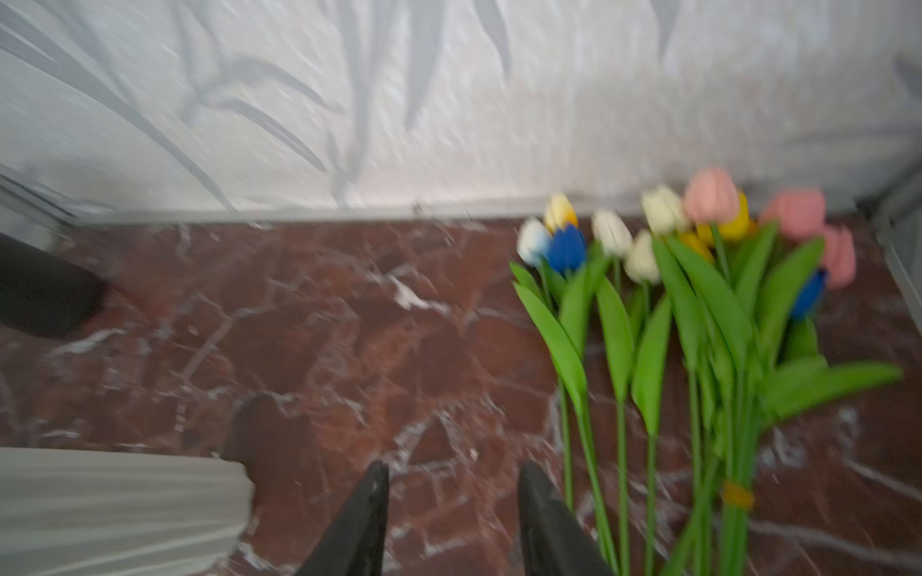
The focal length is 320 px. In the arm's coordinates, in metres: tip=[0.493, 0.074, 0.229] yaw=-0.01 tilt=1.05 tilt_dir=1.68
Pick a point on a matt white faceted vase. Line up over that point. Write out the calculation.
Matt white faceted vase: at (97, 512)
Where the gripper would land: (501, 499)
Error right in the picture ≈ -0.230 m
Error up in the picture ≈ -0.006 m
Picture right, in the arm's axes = (cos(yaw), sin(yaw)) = (cos(-0.01), sin(-0.01)) = (1.000, -0.010)
Picture up, in the arm's axes = (-sin(yaw), cos(yaw)) = (0.010, 1.000)
Move = error right × picture right + error up × picture up = -0.230 × (1.000, -0.010) + (-0.006) × (0.010, 1.000) = (-0.230, -0.004) m
Target = tip + move = (0.493, 0.074) + (-0.230, -0.004) = (0.263, 0.070) m
Length of the move = √((-0.230)² + (-0.004)²) = 0.230 m
Lined up before moving (within 0.02 m)? 0.230 ≥ 0.02, so no
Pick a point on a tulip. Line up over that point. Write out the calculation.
Tulip: at (795, 207)
Where the gripper would land: (501, 499)
Error right in the picture ≈ 0.252 m
Error up in the picture ≈ 0.175 m
Picture right, in the arm's axes = (cos(yaw), sin(yaw)) = (cos(-0.01), sin(-0.01)) = (1.000, -0.010)
Picture up, in the arm's axes = (-sin(yaw), cos(yaw)) = (0.010, 1.000)
Move = error right × picture right + error up × picture up = 0.252 × (1.000, -0.010) + 0.175 × (0.010, 1.000) = (0.254, 0.172) m
Target = tip + move = (0.493, 0.074) + (0.254, 0.172) = (0.747, 0.246) m
Length of the move = √(0.254² + 0.172²) = 0.307 m
Lined up before moving (within 0.02 m)? 0.307 ≥ 0.02, so no
